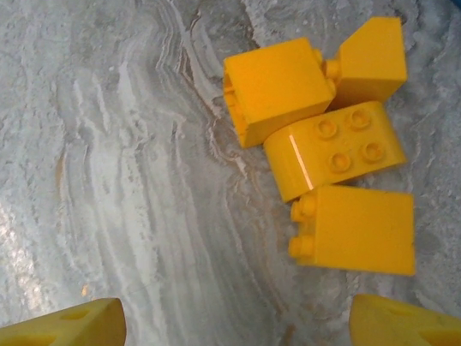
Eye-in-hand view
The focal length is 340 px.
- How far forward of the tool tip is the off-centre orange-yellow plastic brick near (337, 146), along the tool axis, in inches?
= 2.8
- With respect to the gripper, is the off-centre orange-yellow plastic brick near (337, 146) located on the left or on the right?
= right
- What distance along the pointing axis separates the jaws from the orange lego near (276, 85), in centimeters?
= 7.5
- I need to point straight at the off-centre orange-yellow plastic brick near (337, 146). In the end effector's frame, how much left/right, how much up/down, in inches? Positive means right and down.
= 1.8, -1.0
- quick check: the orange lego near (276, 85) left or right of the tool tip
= right
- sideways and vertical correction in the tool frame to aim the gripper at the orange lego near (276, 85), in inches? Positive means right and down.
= 0.7, -2.0
